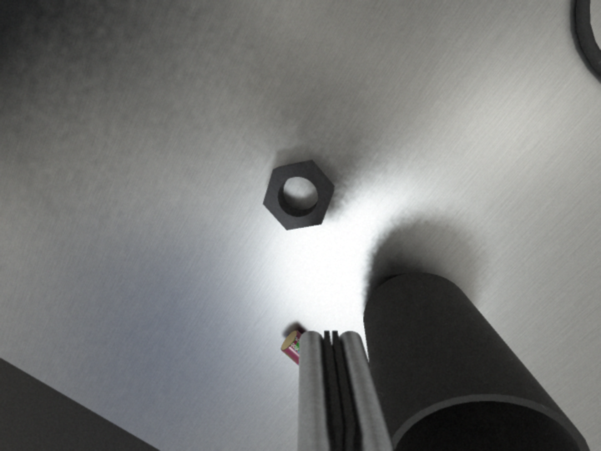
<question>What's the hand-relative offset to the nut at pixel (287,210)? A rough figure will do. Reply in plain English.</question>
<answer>Reaching the nut at pixel (287,210) means the fingers travel 2 centimetres left, 4 centimetres up and 8 centimetres forward.</answer>
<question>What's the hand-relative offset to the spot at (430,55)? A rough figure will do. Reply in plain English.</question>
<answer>Reaching the spot at (430,55) means the fingers travel 6 centimetres right, 13 centimetres up and 9 centimetres forward.</answer>
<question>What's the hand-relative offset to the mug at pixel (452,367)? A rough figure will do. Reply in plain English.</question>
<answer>Reaching the mug at pixel (452,367) means the fingers travel 5 centimetres right, 1 centimetre down and 0 centimetres forward.</answer>
